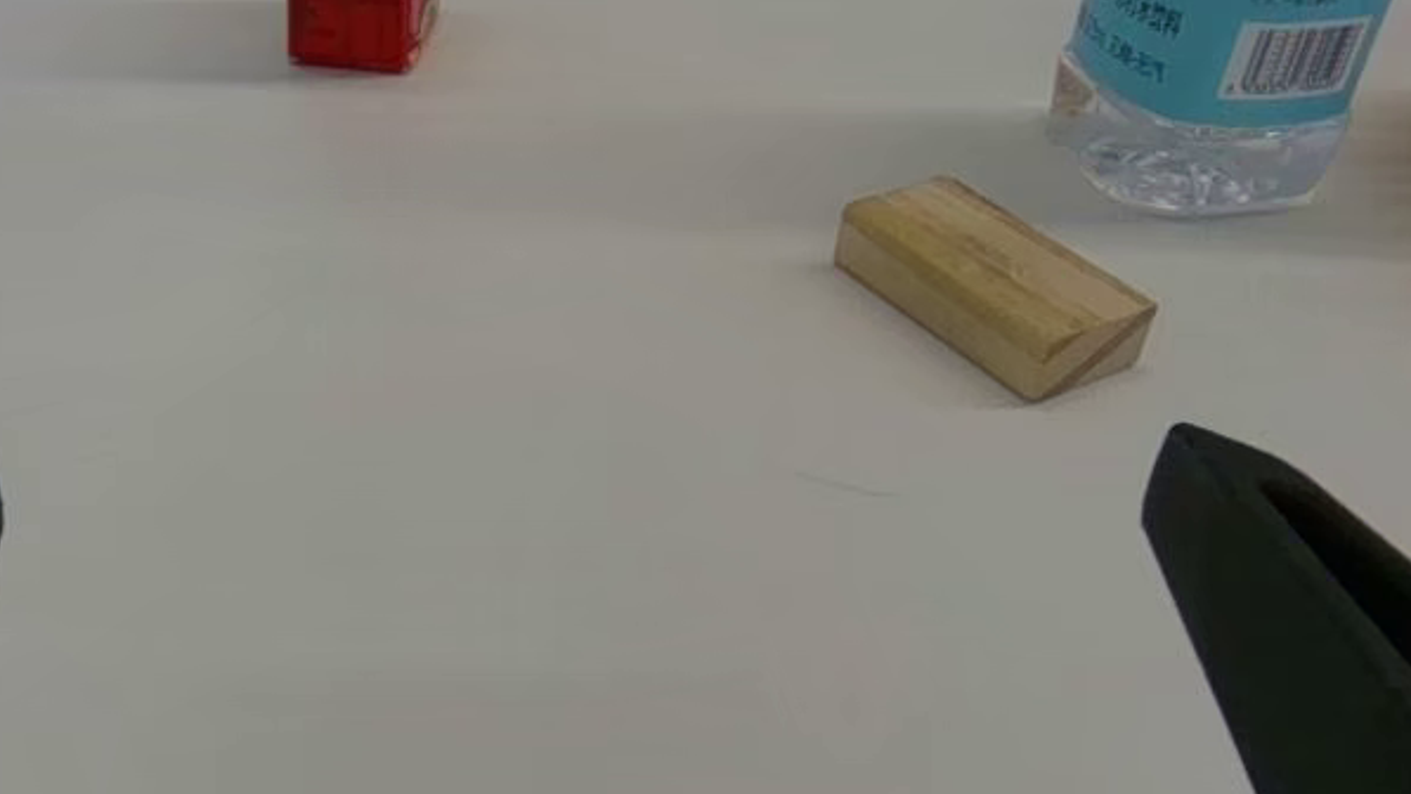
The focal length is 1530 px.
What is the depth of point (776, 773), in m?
0.227
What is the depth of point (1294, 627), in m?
0.101
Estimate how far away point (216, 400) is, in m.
0.297
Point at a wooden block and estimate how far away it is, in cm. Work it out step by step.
Position in the image: (993, 284)
Edges: (849, 203), (1121, 370)
Apparent span = sqrt((1121 - 849)^2 + (370 - 203)^2) = 319 px
Real span ≈ 6.6 cm
Depth = focal length * real span / apparent span = 1530 * 6.6 / 319 = 31.7 cm
